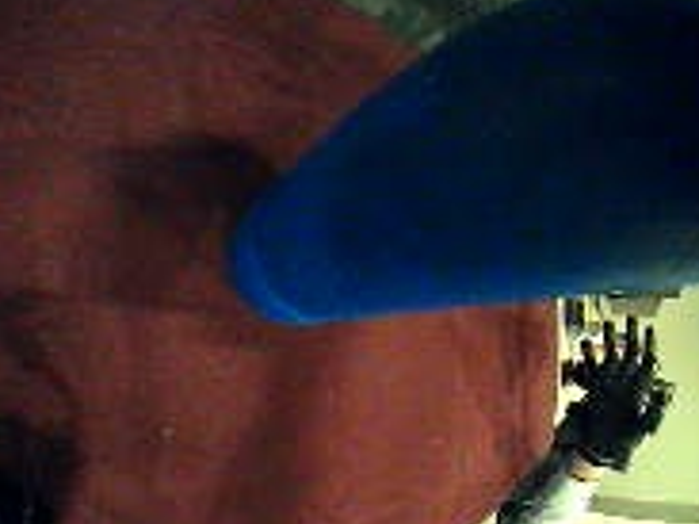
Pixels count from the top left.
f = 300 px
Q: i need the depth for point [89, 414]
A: Its depth is about 113mm.
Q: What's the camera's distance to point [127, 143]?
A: About 171mm from the camera.
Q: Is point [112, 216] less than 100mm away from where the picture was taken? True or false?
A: False.
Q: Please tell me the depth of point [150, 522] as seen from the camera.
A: I'd estimate 109mm.
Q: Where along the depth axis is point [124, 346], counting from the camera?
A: The camera is 139mm from point [124, 346].
